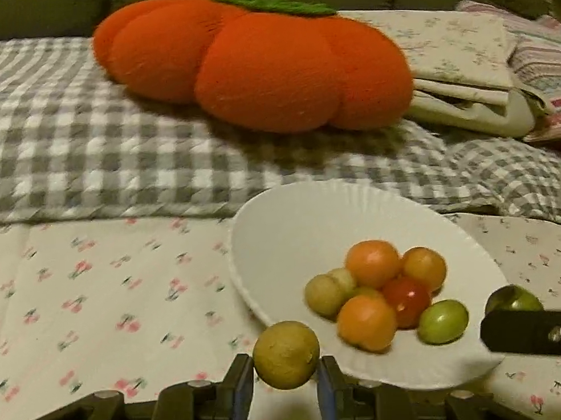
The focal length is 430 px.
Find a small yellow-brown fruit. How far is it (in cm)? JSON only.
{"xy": [286, 354], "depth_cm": 14.1}
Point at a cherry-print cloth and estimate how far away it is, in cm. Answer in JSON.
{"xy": [35, 293], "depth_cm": 25.3}
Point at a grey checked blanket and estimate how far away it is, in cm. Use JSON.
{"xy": [35, 151], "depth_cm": 30.1}
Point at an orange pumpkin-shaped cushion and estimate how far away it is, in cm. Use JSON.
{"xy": [257, 60], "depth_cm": 32.0}
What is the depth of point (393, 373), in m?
0.22
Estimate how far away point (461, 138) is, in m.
0.60
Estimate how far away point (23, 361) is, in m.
0.21
